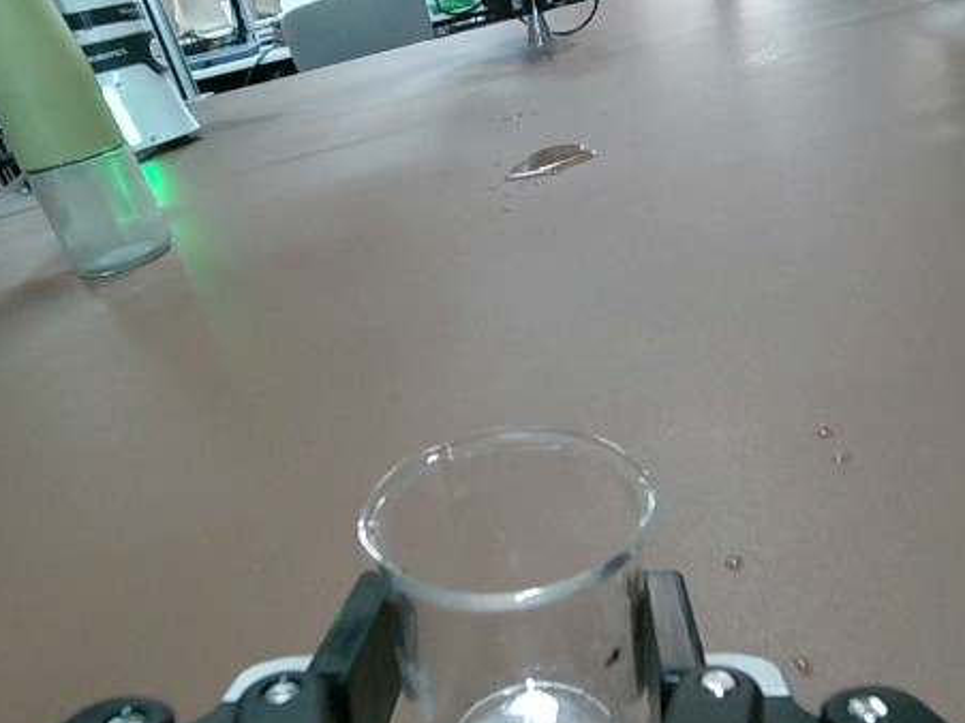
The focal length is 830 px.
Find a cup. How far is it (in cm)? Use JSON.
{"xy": [503, 537], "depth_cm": 16.8}
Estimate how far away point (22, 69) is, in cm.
54.4
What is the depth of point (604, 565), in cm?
13.3
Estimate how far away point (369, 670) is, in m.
0.132
